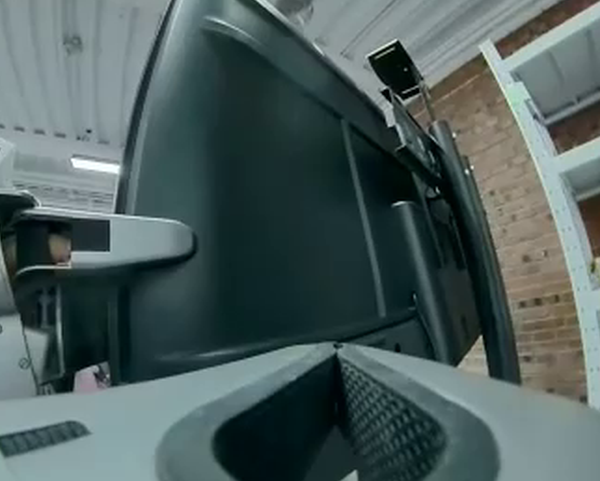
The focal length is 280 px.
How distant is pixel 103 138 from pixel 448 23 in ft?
10.967

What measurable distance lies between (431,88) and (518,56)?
111.5cm

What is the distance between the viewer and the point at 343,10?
1.453 meters

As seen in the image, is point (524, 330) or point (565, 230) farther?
point (524, 330)

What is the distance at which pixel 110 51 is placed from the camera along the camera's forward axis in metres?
1.585

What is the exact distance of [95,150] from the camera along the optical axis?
103.99 inches

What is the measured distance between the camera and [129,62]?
1714mm

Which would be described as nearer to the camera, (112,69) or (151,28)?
(151,28)

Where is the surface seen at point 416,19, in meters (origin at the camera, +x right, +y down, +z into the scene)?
(0.767, -1.509, 1.480)

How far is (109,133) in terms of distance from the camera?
2498 mm

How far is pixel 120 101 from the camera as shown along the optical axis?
2100 millimetres

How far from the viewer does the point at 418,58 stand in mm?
1826

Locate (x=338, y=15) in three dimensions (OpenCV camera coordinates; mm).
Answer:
(216, -1466, 1499)

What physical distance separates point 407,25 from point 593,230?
1.727 m

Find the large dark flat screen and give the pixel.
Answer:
(280, 189)

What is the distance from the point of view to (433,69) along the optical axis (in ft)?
5.080

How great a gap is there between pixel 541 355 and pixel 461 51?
1.859 meters

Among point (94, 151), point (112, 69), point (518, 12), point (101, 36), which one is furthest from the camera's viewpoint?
point (94, 151)
